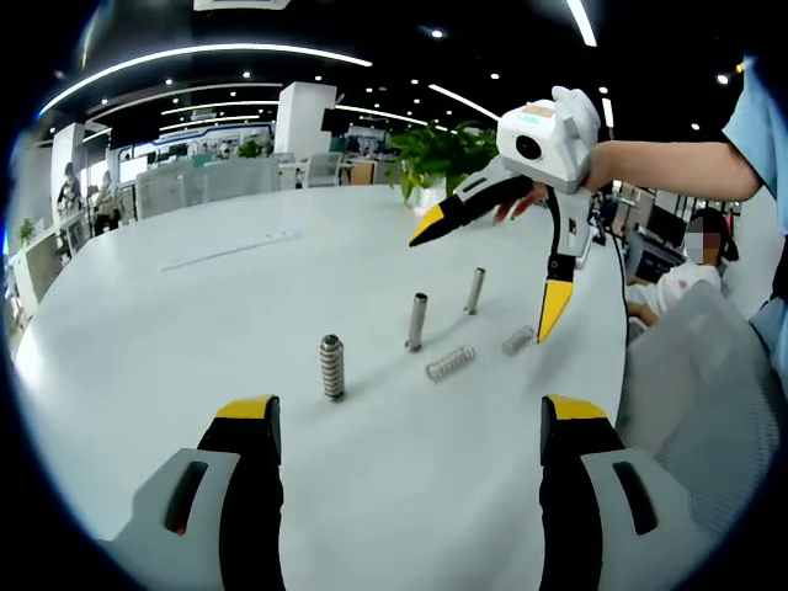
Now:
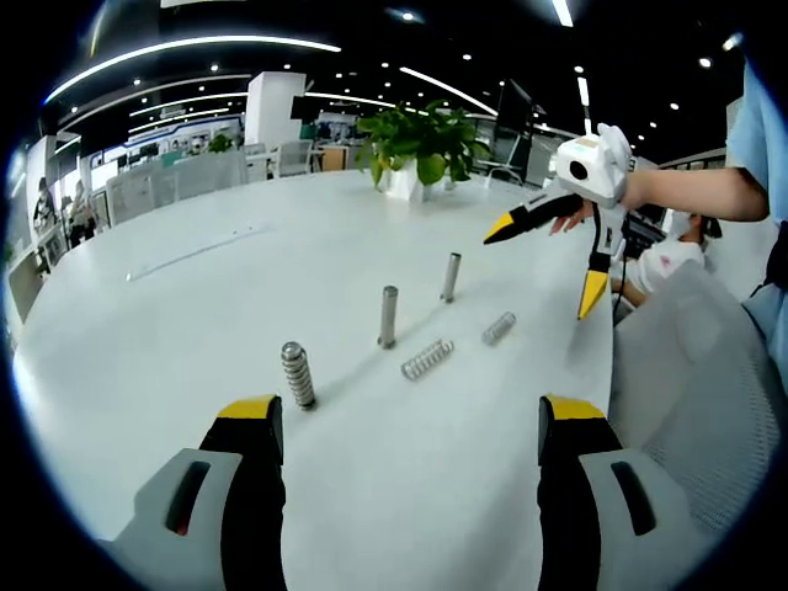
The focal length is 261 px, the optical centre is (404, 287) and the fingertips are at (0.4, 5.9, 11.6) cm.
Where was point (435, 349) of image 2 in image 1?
[457, 354]
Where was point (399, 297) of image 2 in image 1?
[428, 304]
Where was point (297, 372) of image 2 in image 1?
[333, 362]
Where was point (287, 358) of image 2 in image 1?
[326, 349]
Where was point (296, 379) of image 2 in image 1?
[330, 370]
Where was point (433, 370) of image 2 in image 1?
[455, 374]
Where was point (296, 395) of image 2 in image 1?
[327, 386]
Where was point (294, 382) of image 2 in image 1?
[328, 372]
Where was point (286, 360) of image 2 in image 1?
[324, 350]
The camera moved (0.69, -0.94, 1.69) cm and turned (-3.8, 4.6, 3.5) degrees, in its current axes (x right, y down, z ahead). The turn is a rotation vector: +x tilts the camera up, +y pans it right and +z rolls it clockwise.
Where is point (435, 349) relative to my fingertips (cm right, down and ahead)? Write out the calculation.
Match in image 1: (457, 354)
Lens distortion: too large to triangulate
Depth ≈ 22.1 cm
Right of the camera = (x − centre x) × depth / focal length = (435 − 404) × 22.1 / 261 = 2.6 cm
Down from the camera = (y − centre y) × depth / focal length = (349 − 287) × 22.1 / 261 = 5.2 cm
From the fingertips = (right, down, depth) − fingertips = (2.6, 5.2, 22.1) − (0.4, 5.9, 11.6) = (2.2, -0.7, 10.5) cm
Between the fingers? no
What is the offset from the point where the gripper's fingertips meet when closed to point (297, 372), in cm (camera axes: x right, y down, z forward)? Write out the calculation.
Match in image 1: (333, 362)
Lens distortion: too large to triangulate
Depth ≈ 14.0 cm
Right of the camera ≈ -6.4 cm
Down from the camera ≈ 5.1 cm
From the fingertips = (right, down, depth) − fingertips = (-6.4, 5.1, 14.0) − (0.4, 5.9, 11.6) = (-6.8, -0.8, 2.4) cm
Between the fingers? no
